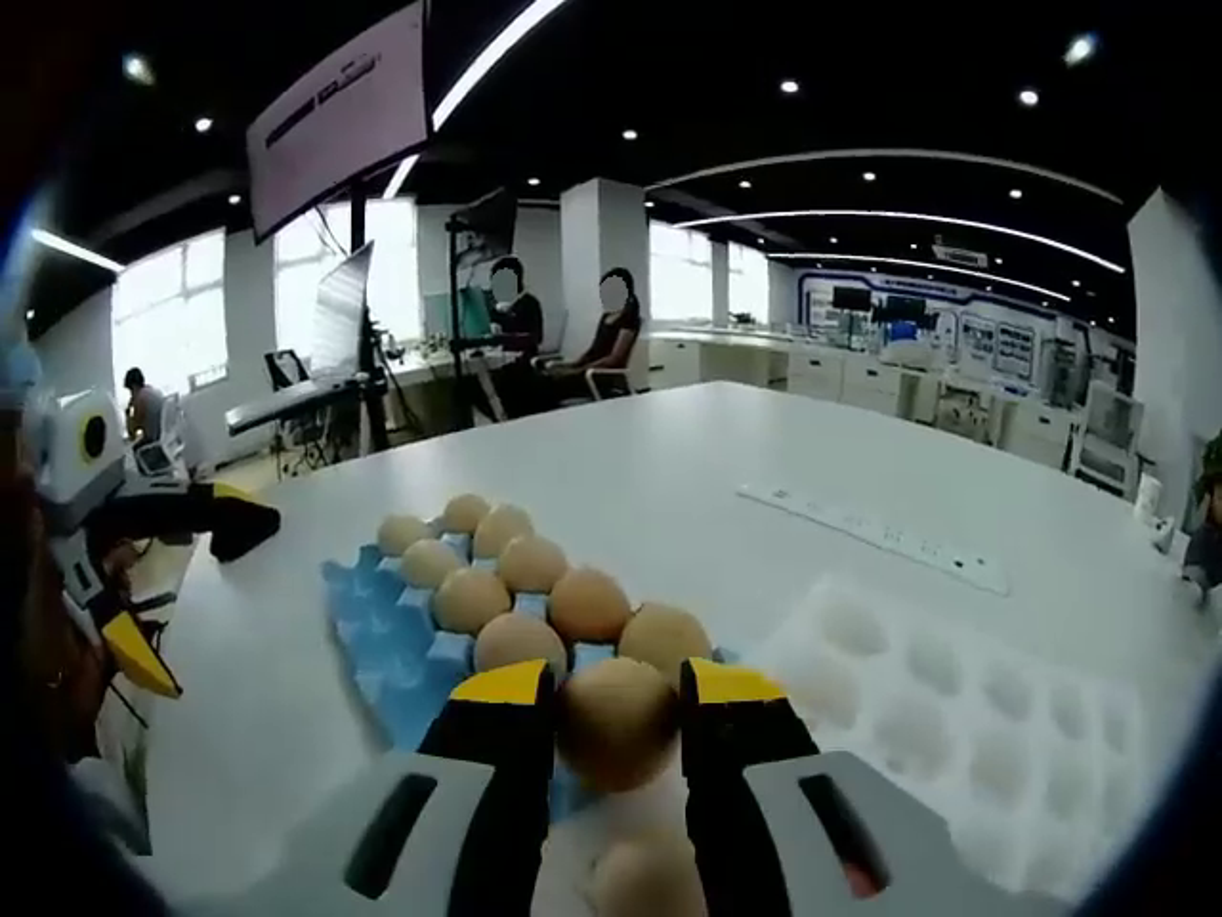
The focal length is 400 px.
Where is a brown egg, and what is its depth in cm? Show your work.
Pixel: (587, 602)
Edge pixels: (548, 604), (629, 604)
Size in the image = 629 - 548 = 81 px
Physical size ≈ 3.9 cm
Depth = focal length · physical size / size in the image = 400 · 3.9 / 81 = 19.3 cm
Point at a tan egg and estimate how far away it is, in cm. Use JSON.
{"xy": [617, 726], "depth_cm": 9.1}
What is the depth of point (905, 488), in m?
0.414
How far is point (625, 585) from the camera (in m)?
0.277
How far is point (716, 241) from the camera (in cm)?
561.1
